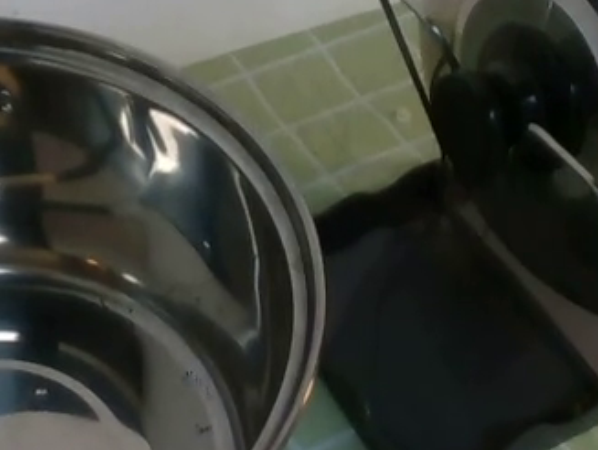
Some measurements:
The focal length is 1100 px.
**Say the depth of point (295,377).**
That's 33.2 cm.

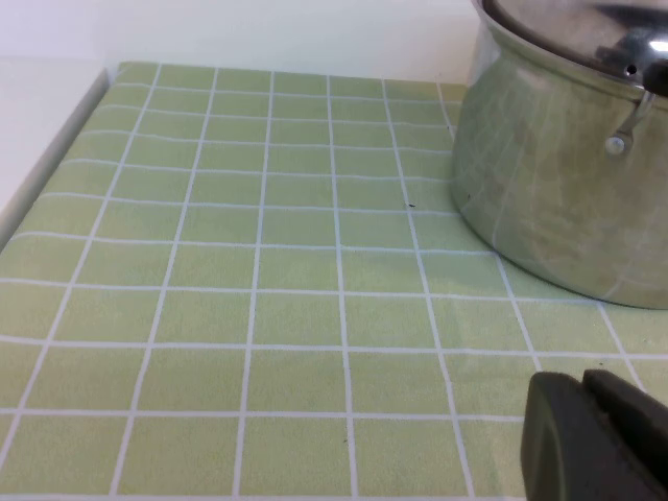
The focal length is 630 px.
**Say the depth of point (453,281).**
That's 37.9 cm.

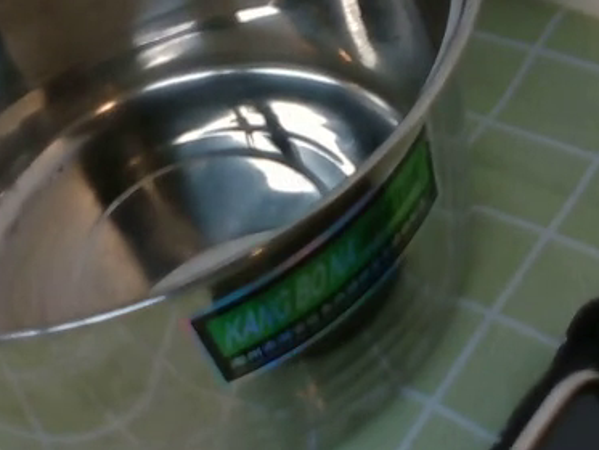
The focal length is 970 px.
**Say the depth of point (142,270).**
That's 39.6 cm.

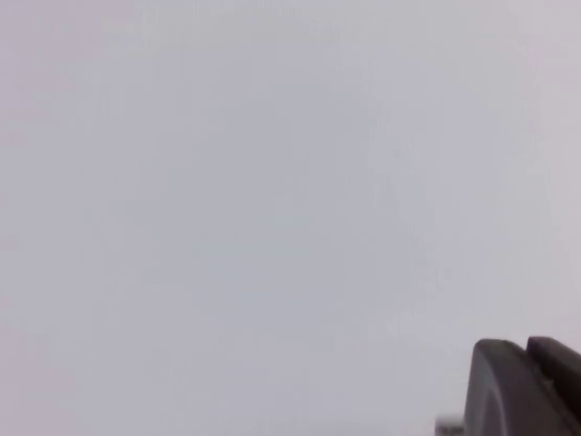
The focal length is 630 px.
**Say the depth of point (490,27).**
That's 60.2 cm.

